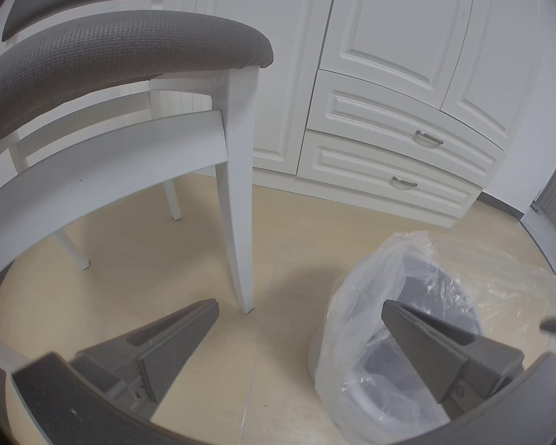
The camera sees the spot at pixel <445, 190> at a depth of 20.7 in.
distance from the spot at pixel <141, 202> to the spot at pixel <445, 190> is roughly 46.2 in
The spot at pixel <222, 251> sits 19.1 in from the camera.
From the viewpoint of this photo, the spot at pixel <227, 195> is 6.4 in away.
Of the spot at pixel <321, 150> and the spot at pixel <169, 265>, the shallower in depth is the spot at pixel <169, 265>.
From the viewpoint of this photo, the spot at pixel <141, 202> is 23.1 in away.
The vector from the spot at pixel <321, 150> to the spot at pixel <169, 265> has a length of 22.4 in.
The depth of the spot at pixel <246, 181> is 6.3 in.
